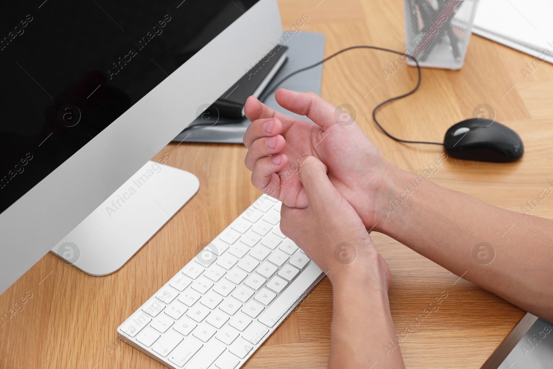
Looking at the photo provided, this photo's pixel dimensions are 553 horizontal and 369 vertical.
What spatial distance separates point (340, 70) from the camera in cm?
95

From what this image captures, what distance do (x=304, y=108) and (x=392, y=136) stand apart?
0.21 metres

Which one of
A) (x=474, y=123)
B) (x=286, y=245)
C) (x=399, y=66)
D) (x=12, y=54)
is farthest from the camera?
(x=399, y=66)

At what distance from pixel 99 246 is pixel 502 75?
86 centimetres

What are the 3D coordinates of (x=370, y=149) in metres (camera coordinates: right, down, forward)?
(0.15, -0.06, 0.68)

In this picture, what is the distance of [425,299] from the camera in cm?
58

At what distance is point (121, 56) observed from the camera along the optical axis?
0.55m

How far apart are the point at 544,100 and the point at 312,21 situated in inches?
22.0

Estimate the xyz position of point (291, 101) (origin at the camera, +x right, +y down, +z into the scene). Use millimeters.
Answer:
(24, -132, 682)

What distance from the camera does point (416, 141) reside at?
2.60 feet

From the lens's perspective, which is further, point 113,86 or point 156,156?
point 156,156

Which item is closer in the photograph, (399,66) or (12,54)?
(12,54)

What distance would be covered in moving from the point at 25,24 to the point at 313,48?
668 millimetres

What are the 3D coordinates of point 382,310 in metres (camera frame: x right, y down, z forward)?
(0.13, 0.16, 0.53)

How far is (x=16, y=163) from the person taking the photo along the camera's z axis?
47cm

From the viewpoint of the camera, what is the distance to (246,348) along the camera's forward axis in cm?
53

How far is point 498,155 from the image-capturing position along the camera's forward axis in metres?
0.74

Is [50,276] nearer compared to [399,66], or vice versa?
[50,276]

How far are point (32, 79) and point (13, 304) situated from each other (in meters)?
0.34

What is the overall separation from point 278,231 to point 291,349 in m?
0.18

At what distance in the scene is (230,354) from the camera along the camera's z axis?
1.72ft

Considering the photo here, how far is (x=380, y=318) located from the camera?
521mm

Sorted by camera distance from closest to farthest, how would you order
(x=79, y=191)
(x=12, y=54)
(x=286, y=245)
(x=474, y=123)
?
(x=12, y=54) → (x=79, y=191) → (x=286, y=245) → (x=474, y=123)
